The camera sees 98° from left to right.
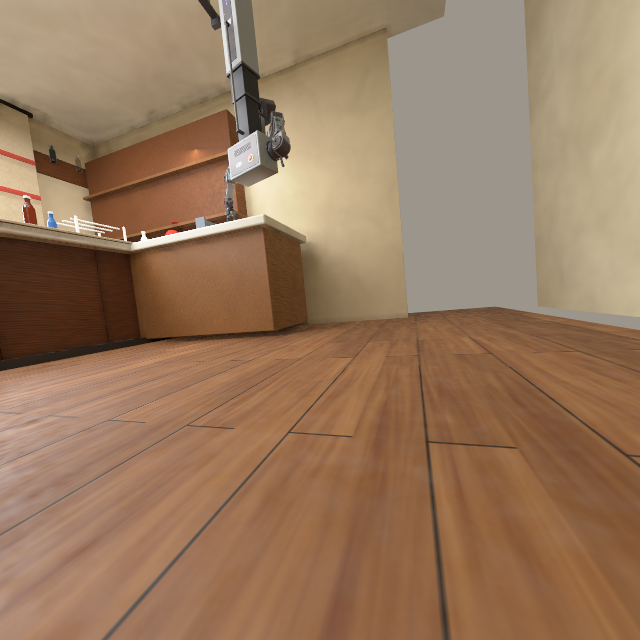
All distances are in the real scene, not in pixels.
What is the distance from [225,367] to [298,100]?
9.835ft

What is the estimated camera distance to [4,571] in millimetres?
272

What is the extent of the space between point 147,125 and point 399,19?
3080 mm

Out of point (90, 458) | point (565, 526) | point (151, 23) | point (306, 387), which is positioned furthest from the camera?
point (151, 23)

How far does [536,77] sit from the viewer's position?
225.3 cm

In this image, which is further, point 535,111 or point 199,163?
point 199,163

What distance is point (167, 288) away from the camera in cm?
249.5

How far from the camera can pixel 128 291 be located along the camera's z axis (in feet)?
8.439

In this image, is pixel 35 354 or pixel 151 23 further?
pixel 151 23

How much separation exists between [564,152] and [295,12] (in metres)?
2.424

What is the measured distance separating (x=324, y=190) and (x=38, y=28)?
8.665 feet

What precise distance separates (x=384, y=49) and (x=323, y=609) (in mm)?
3637

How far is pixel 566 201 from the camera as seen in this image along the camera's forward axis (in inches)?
77.27

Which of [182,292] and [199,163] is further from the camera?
[199,163]

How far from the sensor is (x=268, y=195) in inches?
119.95

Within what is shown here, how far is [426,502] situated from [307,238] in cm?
286.5

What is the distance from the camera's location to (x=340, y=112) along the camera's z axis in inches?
107.12

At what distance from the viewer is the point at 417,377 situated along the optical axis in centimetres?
76.3

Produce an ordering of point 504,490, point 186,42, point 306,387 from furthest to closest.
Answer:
1. point 186,42
2. point 306,387
3. point 504,490

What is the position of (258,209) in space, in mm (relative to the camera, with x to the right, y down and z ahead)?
(-694, -1247, 3101)

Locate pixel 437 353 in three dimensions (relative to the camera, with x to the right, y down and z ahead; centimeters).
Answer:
(44.1, 12.6, 103.0)

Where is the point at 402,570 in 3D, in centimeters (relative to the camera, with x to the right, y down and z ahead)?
(7.0, 21.4, 23.5)

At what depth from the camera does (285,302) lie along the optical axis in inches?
94.89
